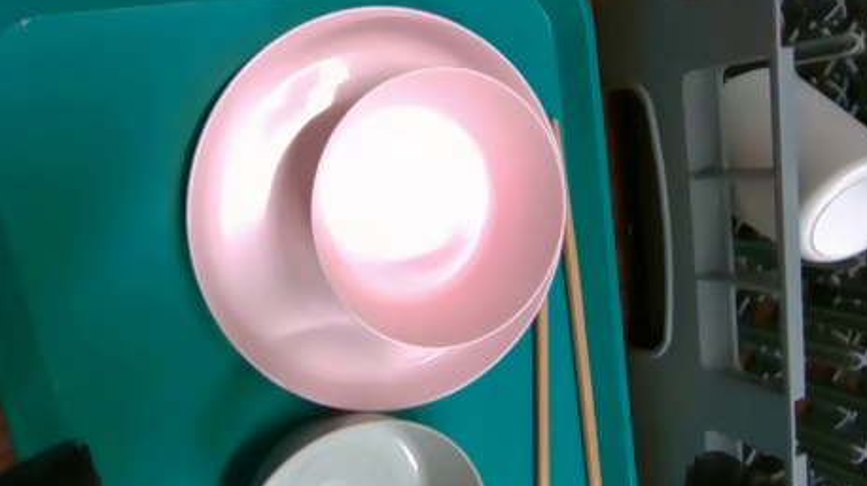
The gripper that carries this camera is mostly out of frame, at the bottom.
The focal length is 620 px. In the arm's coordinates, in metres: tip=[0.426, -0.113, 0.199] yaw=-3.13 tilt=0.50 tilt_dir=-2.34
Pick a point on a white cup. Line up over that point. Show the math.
White cup: pixel (856, 174)
Spot straight below the gripper: (236, 291)
Offset right in the image ≈ 0.258 m
Offset up in the image ≈ 0.054 m
Image right, in the arm's axes = (cos(yaw), sin(yaw)) = (cos(-3.13), sin(-3.13)) = (-1.000, -0.012)
Image up, in the arm's axes = (-sin(yaw), cos(yaw)) = (0.012, -1.000)
Move = offset right · image right + offset up · image up = 0.258 · (-1.000, -0.012) + 0.054 · (0.012, -1.000) = (-0.257, -0.057) m
New position = tip + move = (0.426, -0.113) + (-0.257, -0.057) = (0.169, -0.170) m
Length of the move = √((-0.257)² + (-0.057)²) = 0.263 m
Already lined up (within 0.02 m)? 0.263 ≥ 0.02, so no
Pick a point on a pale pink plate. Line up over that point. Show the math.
Pale pink plate: pixel (301, 339)
Spot straight below the gripper: (236, 291)
Offset right in the image ≈ 0.030 m
Offset up in the image ≈ -0.024 m
Image right, in the arm's axes = (cos(yaw), sin(yaw)) = (cos(-3.13), sin(-3.13)) = (-1.000, -0.012)
Image up, in the arm's axes = (-sin(yaw), cos(yaw)) = (0.012, -1.000)
Move = offset right · image right + offset up · image up = 0.030 · (-1.000, -0.012) + (-0.024) · (0.012, -1.000) = (-0.030, 0.024) m
New position = tip + move = (0.426, -0.113) + (-0.030, 0.024) = (0.396, -0.089) m
Length of the move = √((-0.030)² + 0.024²) = 0.038 m
Already lined up (within 0.02 m)? 0.038 ≥ 0.02, so no
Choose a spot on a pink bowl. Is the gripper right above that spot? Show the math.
Pink bowl: pixel (440, 173)
Spot straight below the gripper: (236, 291)
Offset right in the image ≈ 0.099 m
Offset up in the image ≈ 0.053 m
Image right, in the arm's axes = (cos(yaw), sin(yaw)) = (cos(-3.13), sin(-3.13)) = (-1.000, -0.012)
Image up, in the arm's axes = (-sin(yaw), cos(yaw)) = (0.012, -1.000)
Move = offset right · image right + offset up · image up = 0.099 · (-1.000, -0.012) + 0.053 · (0.012, -1.000) = (-0.098, -0.054) m
New position = tip + move = (0.426, -0.113) + (-0.098, -0.054) = (0.328, -0.167) m
Length of the move = √((-0.098)² + (-0.054)²) = 0.112 m
Lined up (within 0.02 m)? 0.112 ≥ 0.02, so no
